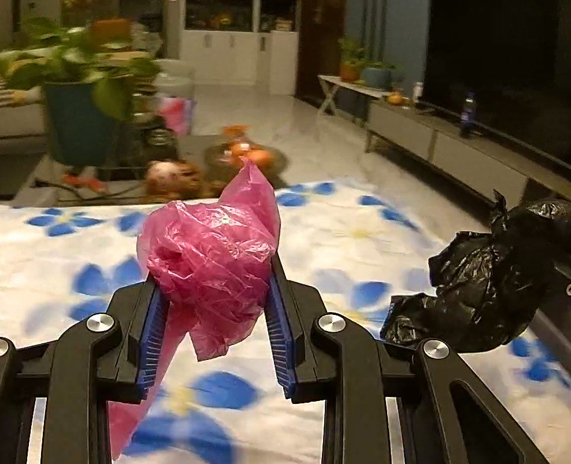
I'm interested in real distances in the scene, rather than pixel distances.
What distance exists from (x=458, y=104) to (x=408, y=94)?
0.69 m

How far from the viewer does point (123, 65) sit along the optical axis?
0.48 meters

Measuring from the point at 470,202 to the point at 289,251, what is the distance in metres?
1.90

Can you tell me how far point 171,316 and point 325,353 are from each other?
0.05 m

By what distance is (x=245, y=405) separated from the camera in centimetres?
21.0

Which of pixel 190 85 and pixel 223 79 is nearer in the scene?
pixel 190 85

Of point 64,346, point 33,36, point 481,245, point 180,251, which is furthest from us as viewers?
point 33,36

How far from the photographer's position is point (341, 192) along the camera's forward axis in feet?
1.64

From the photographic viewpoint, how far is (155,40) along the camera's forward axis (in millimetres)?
2988

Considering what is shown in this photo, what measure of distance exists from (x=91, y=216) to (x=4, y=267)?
15.3 centimetres

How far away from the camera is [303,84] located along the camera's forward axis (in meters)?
4.19

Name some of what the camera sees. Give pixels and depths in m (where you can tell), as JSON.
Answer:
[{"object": "potted plant", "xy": [76, 92], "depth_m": 0.452}, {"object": "TV", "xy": [527, 74]}, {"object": "crumpled pink plastic bag", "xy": [214, 266], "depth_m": 0.101}]

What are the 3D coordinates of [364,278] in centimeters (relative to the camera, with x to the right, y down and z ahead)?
(7.5, 4.5, 32.8)

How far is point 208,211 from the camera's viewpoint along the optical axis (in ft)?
0.37

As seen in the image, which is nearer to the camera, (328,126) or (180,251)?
(180,251)

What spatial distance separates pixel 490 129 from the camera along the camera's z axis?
66.80 inches

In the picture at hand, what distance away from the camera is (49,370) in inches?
2.39

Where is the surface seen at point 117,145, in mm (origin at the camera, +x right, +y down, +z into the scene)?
(-293, -147, 554)
